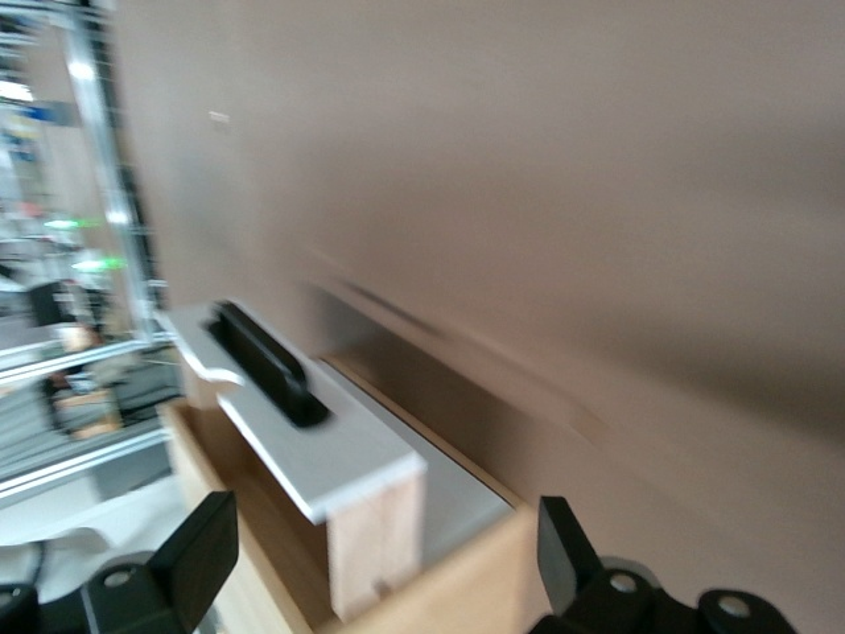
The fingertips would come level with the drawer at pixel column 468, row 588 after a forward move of 8.7 inches.
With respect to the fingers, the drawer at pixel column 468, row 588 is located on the right.
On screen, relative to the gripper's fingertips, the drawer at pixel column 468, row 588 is lower.
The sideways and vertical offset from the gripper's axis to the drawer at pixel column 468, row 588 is 1.8 inches right and 7.2 inches down.
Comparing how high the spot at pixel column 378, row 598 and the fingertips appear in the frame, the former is lower.
